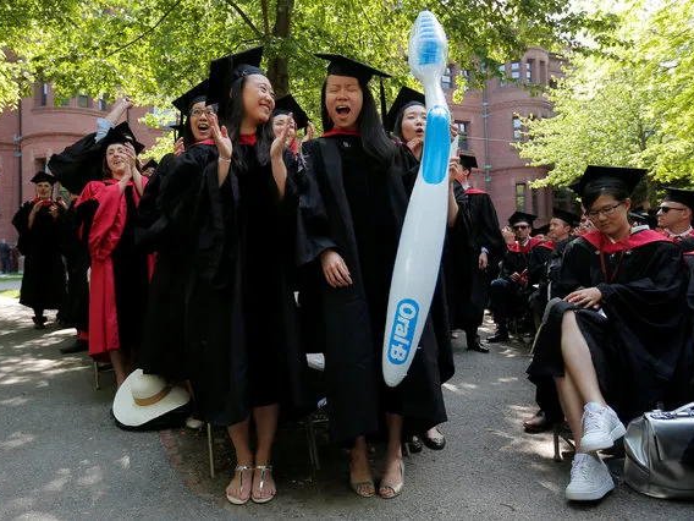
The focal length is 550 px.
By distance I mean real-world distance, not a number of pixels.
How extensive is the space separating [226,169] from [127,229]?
2273mm

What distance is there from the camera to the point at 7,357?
6.49 metres

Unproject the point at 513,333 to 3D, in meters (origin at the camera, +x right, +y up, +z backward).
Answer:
(2.61, -1.14, -8.74)

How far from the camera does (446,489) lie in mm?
3063

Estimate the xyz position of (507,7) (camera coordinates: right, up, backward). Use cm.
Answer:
(259, 407, -899)

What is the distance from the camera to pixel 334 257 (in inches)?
112

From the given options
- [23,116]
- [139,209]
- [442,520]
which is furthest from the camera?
[23,116]

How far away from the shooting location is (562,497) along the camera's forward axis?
9.72 ft

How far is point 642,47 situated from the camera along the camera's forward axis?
12.8m

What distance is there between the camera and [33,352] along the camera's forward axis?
675cm

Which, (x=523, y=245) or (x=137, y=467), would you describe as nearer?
(x=137, y=467)

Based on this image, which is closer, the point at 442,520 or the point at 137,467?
the point at 442,520

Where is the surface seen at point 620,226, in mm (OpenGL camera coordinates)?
(1710, 211, -3504)

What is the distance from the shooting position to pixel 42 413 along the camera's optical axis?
437cm

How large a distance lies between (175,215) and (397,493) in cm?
198

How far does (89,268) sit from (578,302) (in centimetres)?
415

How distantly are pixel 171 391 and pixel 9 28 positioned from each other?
378 inches

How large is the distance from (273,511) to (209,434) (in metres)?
0.65

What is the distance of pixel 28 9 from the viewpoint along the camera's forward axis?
9726 mm

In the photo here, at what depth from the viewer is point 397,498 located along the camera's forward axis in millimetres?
2940

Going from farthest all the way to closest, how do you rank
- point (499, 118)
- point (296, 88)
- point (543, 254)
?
point (499, 118) → point (296, 88) → point (543, 254)

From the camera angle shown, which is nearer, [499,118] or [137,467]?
[137,467]

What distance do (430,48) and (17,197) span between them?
2729cm
